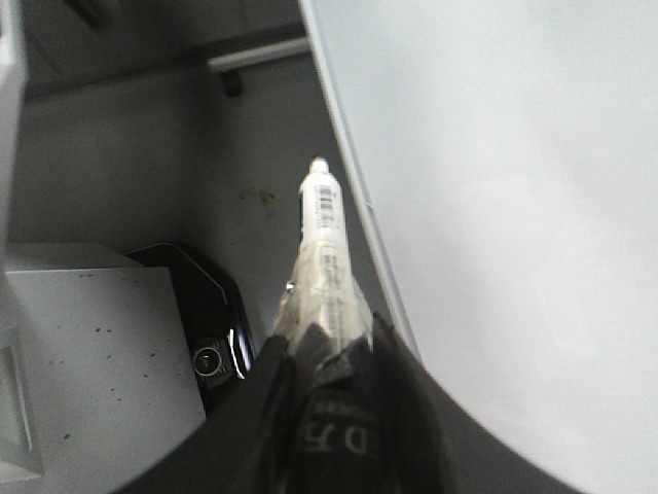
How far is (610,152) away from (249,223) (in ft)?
3.116

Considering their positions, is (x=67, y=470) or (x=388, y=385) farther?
(x=67, y=470)

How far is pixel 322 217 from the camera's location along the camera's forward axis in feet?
0.503

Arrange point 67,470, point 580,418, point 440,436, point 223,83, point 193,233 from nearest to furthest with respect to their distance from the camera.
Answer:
point 440,436 < point 580,418 < point 67,470 < point 193,233 < point 223,83

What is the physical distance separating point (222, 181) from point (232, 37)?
36.3 centimetres

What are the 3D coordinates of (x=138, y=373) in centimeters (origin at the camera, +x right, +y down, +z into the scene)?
(-26.6, 19.5, 72.2)

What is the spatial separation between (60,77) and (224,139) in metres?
0.429

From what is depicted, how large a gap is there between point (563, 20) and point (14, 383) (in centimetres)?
57.5

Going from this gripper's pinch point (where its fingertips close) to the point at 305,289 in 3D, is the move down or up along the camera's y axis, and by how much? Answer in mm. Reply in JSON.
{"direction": "up", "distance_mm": 19}

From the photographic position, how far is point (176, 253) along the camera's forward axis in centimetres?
99.4

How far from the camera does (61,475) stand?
1.774 ft

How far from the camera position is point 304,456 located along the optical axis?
6.9 cm

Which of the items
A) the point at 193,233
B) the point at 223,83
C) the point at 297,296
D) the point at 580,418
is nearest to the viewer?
the point at 297,296

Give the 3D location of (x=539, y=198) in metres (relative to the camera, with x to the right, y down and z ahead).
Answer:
(0.133, -0.023, 0.318)

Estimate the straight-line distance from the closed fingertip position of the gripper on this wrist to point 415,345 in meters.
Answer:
0.321

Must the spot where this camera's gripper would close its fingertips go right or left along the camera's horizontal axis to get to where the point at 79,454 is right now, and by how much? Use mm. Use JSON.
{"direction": "left", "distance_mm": 280}

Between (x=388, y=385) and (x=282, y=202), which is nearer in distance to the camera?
(x=388, y=385)

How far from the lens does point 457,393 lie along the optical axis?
1.284 ft

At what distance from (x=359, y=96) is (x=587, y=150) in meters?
0.211

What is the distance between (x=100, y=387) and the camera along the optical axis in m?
0.641

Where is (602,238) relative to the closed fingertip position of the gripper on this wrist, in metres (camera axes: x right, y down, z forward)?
(0.154, -0.030, 0.173)

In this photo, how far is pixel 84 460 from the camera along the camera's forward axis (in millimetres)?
579

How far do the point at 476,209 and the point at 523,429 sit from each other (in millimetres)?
152

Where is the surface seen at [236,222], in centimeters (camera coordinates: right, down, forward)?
(-20.6, -2.9, 117.0)

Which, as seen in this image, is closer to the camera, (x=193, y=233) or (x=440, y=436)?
(x=440, y=436)

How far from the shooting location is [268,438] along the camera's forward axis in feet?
0.241

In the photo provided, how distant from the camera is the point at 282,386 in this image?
0.089 metres
